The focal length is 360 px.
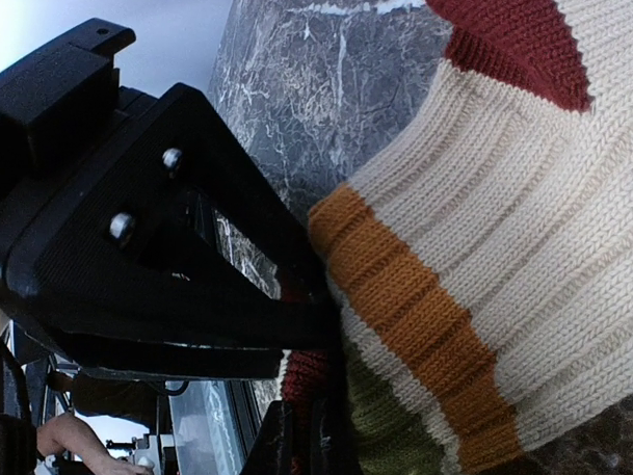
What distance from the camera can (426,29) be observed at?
87mm

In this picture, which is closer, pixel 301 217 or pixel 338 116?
pixel 338 116

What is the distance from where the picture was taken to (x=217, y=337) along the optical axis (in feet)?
0.229

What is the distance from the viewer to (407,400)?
74 mm

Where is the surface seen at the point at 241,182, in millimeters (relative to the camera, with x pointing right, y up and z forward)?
(-19, 14, 87)

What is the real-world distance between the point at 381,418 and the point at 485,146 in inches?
2.64

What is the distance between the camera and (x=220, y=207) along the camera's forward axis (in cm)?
9.5

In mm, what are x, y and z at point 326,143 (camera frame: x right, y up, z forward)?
(4, 36, 135)

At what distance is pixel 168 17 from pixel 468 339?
1.748ft

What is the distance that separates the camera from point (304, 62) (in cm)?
16.0

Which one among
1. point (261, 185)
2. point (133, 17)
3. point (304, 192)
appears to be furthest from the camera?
point (133, 17)

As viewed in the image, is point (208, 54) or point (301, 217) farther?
point (208, 54)

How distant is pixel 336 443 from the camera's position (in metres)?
0.070

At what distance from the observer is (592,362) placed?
46 millimetres

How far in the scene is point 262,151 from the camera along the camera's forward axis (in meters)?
0.204

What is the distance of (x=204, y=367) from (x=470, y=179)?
91mm

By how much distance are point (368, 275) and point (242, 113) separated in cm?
20.9

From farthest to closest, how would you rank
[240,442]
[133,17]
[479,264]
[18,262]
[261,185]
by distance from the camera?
[133,17], [240,442], [261,185], [479,264], [18,262]

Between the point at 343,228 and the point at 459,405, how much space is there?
51 millimetres

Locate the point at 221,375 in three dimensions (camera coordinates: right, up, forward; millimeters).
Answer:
(-29, -43, 103)

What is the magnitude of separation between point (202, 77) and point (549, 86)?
0.529m

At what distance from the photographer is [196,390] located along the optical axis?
330 millimetres

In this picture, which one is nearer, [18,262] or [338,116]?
[18,262]
